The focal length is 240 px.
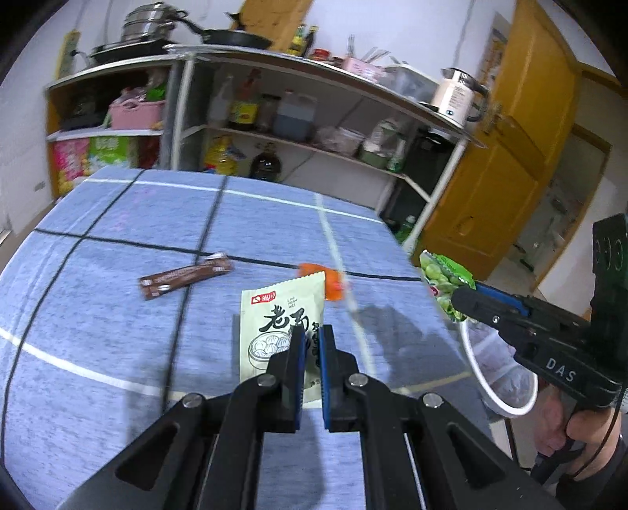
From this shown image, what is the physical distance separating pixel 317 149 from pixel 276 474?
3.473 ft

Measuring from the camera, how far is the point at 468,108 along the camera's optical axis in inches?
23.45

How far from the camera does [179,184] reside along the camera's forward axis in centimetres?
33.1

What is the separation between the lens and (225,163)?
38.21 inches

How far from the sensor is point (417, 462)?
0.049 meters

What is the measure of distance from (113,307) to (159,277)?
0.181 ft

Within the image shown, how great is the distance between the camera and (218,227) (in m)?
0.284

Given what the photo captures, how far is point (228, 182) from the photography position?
0.373 metres

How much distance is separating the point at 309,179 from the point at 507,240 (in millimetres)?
1323

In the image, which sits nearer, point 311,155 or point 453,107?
point 453,107

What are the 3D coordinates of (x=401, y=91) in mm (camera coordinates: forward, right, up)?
(742, 375, 730)

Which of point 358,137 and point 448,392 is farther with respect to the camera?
point 358,137

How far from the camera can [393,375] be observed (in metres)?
0.202

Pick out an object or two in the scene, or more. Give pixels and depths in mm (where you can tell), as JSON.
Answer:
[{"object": "yellow door", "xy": [503, 157], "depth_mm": 796}, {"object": "brown wrapper", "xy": [184, 274], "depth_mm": 206}, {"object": "orange wrapper", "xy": [330, 281]}]

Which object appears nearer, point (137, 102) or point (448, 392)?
point (448, 392)

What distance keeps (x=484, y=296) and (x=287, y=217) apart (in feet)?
0.932

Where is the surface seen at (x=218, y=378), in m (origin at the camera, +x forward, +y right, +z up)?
(0.155, -0.067, -0.080)

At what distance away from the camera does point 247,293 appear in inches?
5.83
